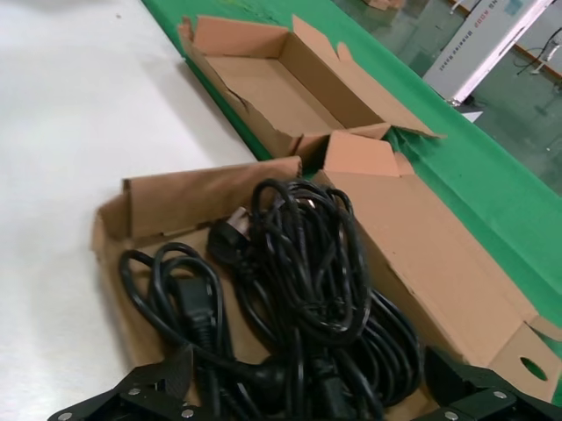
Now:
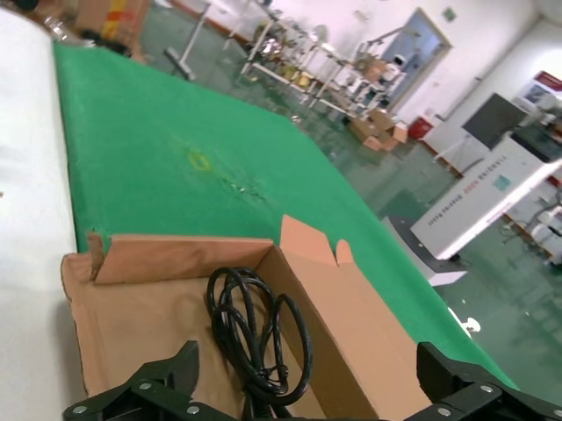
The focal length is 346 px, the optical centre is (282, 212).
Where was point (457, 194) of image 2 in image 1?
[466, 30]
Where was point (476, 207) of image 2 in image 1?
[487, 40]
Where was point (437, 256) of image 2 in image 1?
[451, 99]
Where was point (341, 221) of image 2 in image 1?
[340, 37]
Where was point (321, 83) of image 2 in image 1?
out of view
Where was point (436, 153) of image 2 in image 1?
[454, 3]
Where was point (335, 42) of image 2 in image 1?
out of view
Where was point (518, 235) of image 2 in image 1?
[546, 76]
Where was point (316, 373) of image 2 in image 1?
[328, 98]
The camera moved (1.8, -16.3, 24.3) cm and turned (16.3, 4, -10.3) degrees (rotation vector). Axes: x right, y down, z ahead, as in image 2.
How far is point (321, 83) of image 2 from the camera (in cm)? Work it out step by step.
In image 1: out of view, so can't triangulate
Depth: about 491.2 cm
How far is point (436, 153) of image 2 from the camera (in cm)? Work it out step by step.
In image 1: (454, 3)
Lens distortion: small
Without the rotation = (454, 3) rotated by (-16.3, -4, 10.3) degrees = (431, 150)
Parallax in x = 431 - 436 = -5 px, too small to triangulate
Depth: about 659.1 cm
